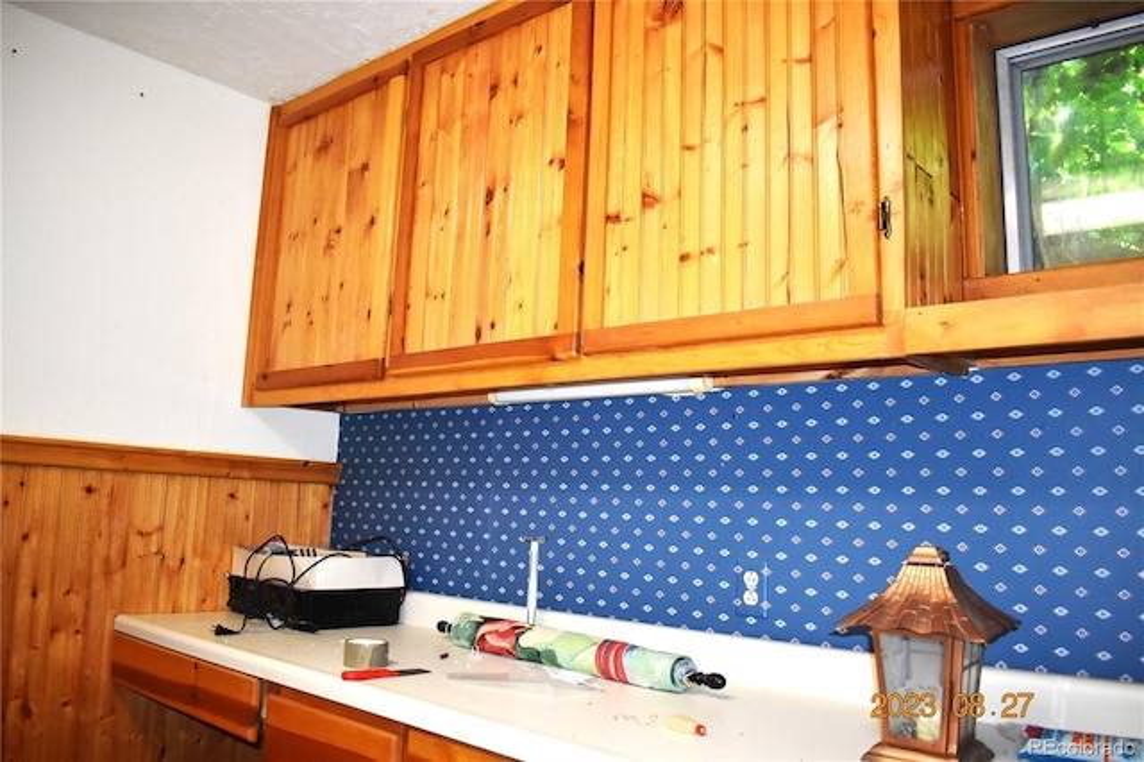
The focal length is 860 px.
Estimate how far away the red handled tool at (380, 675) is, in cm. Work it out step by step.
Opposite edges: (341, 676), (430, 671)
Actual size across the view ≈ 17.9 cm
Size in pixels = √((430 - 341)² + (676 - 671)²) = 89 px
Distance from the camera = focal length × actual size / size in pixels = 860 × 17.9 / 89 = 173.0 cm
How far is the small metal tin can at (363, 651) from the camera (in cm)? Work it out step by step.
Opposite edges: (342, 653), (389, 653)
Actual size across the view ≈ 9.7 cm
Size in pixels = 389 - 342 = 47 px
Distance from the camera = focal length × actual size / size in pixels = 860 × 9.7 / 47 = 177.5 cm
